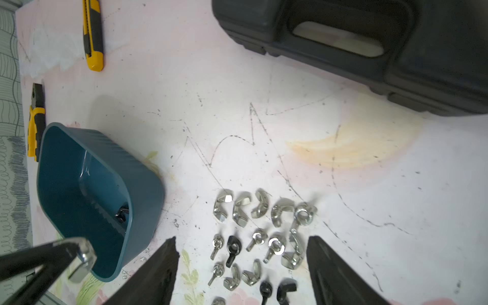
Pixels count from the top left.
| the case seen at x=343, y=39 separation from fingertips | 7.9 inches. |
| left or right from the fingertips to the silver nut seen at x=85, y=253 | Left. |
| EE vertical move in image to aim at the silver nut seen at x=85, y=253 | Down. |
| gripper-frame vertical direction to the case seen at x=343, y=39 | Up. |
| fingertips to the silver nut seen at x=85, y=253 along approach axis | 1.2 inches. |
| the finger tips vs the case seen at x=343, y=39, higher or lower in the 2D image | Lower. |
